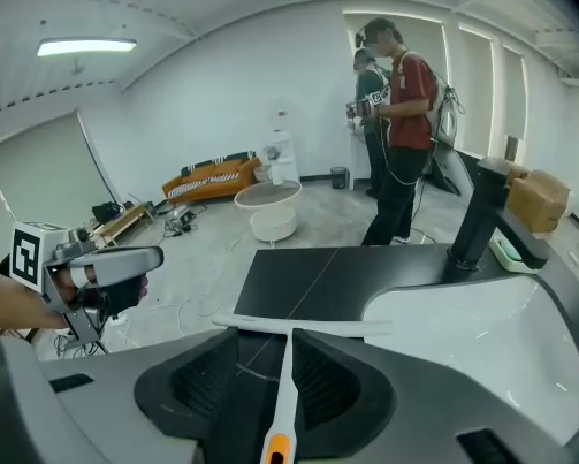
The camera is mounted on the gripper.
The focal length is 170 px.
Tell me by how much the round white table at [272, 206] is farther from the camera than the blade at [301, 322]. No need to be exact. 1.1 m
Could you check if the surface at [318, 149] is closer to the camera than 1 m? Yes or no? no
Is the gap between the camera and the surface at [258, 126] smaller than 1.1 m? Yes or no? no
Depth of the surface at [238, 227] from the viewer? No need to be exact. 2.0 m
